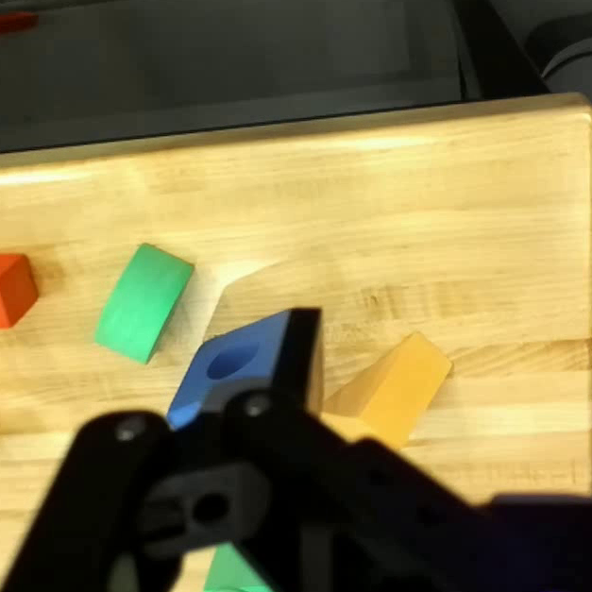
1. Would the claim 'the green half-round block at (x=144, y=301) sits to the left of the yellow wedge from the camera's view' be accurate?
yes
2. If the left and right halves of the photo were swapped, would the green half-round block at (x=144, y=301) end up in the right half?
yes
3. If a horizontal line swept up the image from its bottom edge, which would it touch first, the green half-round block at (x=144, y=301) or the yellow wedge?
the yellow wedge
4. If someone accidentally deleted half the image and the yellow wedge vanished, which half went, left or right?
right
